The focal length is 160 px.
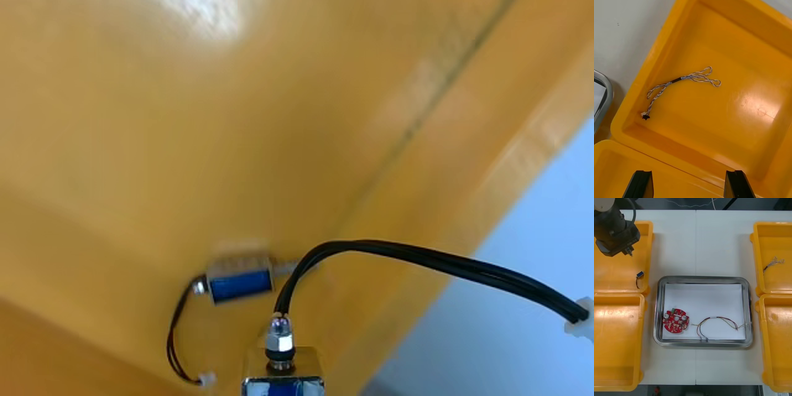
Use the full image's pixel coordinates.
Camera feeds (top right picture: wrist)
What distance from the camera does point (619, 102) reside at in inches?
12.02

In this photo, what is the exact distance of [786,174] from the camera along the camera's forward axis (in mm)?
325

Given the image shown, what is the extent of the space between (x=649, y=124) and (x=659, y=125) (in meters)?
0.018

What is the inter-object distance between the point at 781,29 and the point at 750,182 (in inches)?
11.69

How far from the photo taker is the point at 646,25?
0.303 metres

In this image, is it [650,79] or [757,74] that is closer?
[650,79]

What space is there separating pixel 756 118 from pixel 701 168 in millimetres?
156

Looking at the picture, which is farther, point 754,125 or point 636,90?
point 754,125

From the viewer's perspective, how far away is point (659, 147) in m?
0.268

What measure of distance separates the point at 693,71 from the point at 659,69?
0.214ft

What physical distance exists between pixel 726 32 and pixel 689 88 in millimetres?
133

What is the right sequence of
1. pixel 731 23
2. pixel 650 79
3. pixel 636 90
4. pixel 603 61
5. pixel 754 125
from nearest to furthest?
pixel 636 90 → pixel 650 79 → pixel 603 61 → pixel 731 23 → pixel 754 125

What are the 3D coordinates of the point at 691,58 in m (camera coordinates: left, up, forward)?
(0.004, 0.079, 0.316)

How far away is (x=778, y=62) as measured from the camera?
343mm

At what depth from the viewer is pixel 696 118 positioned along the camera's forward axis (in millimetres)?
326

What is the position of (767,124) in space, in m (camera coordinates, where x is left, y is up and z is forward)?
(-0.157, -0.054, 0.349)

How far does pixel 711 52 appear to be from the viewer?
0.321 meters

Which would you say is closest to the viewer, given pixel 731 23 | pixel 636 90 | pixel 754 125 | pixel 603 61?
pixel 636 90

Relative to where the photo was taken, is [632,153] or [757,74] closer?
[632,153]

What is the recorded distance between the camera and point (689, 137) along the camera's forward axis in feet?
1.072

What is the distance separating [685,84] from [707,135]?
0.367 feet

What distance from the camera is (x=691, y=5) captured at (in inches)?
11.44

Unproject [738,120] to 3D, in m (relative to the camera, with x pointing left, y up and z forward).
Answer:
(-0.093, -0.045, 0.339)
